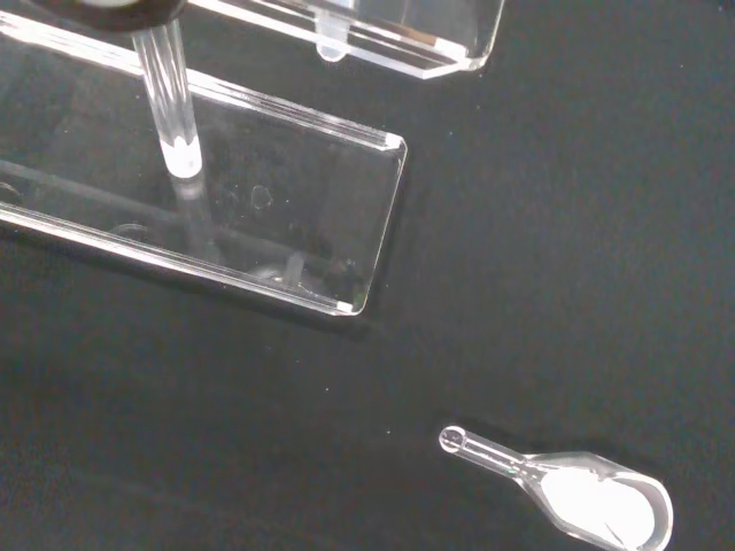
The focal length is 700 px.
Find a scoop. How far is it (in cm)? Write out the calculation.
Position in the image: (609, 505)
Opposite edges: (438, 437), (671, 530)
Apparent size = √((671 − 438)² + (530 − 437)²) = 251 px
Physical size ≈ 10.8 cm
Distance = focal length × physical size ÷ apparent size = 700 × 10.8 ÷ 251 = 30.1 cm
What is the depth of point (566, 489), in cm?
31.1
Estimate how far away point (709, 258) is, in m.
0.36
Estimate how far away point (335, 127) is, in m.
0.35
